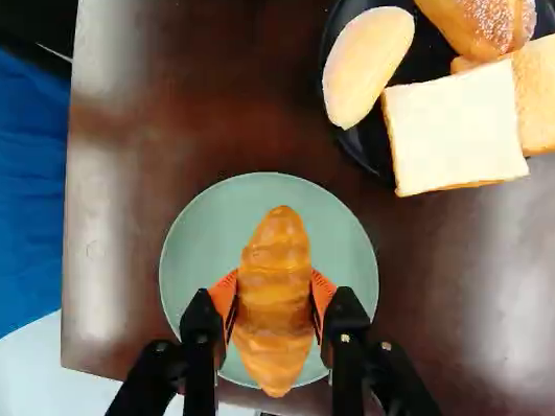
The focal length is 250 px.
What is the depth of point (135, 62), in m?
0.302
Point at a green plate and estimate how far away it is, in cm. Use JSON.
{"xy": [201, 234], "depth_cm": 30.7}
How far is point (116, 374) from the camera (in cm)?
34.8
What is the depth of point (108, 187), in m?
0.322
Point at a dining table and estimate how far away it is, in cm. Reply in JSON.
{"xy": [126, 234], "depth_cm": 32.6}
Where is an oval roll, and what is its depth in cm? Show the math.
Pixel: (368, 65)
Edge pixels: (334, 45), (389, 79)
Apparent span = √((389 − 334)² + (79 − 45)²) = 65 px
Real span ≈ 6.0 cm
Distance from the camera = focal length × real span / apparent span = 250 × 6.0 / 65 = 23.1 cm
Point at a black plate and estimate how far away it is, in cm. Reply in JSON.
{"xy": [364, 149], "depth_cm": 27.6}
